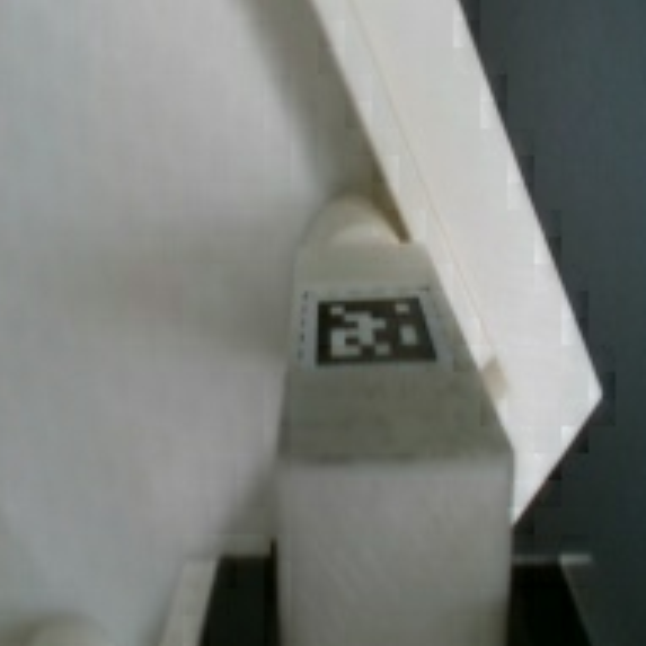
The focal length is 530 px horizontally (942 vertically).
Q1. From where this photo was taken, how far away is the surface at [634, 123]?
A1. I'd estimate 16.5 centimeters.

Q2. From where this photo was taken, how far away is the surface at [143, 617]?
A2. I'd estimate 17.7 centimeters.

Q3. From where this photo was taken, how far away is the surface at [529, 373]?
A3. I'd estimate 14.5 centimeters.

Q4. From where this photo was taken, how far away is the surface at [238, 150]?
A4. I'd estimate 15.7 centimeters.

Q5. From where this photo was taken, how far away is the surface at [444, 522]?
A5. I'd estimate 6.7 centimeters.

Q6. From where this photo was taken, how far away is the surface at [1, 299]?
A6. I'd estimate 15.9 centimeters.

